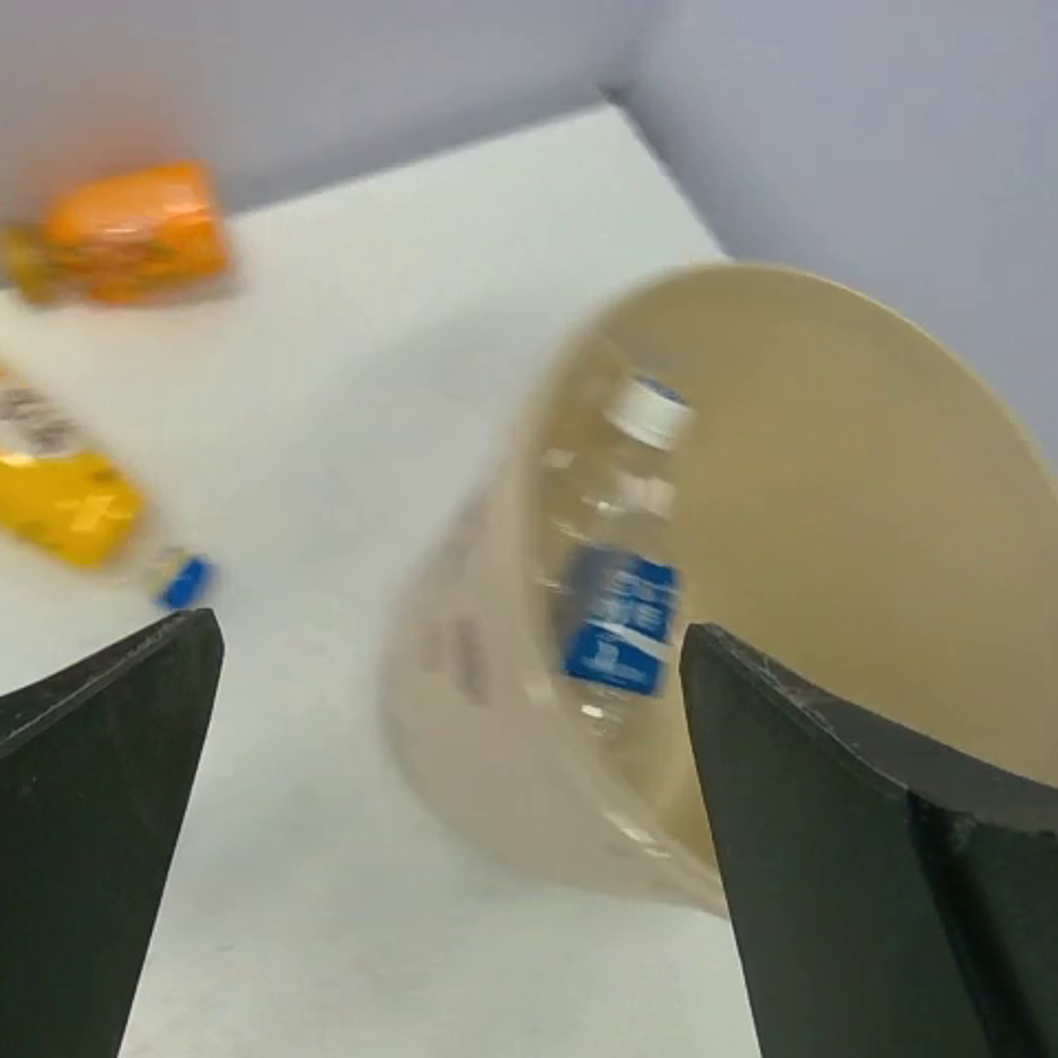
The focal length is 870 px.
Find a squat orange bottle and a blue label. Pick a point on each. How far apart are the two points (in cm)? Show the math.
Squat orange bottle: pixel (128, 232), depth ≈ 44.8 cm
Blue label: pixel (618, 596), depth ≈ 42.7 cm
Gap in the image plane ≈ 31.3 cm
Depth gap = 44.8 - 42.7 = 2.1 cm
Total distance = sqrt(gap in the image plane^2 + depth gap^2) = sqrt(31.3^2 + 2.1^2) = 31.4 cm
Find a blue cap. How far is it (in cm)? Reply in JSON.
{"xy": [184, 580], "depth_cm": 42.9}
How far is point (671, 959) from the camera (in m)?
0.47
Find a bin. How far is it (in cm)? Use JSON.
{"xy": [878, 510], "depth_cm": 39.2}
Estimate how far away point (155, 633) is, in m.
0.13
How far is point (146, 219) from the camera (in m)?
0.45
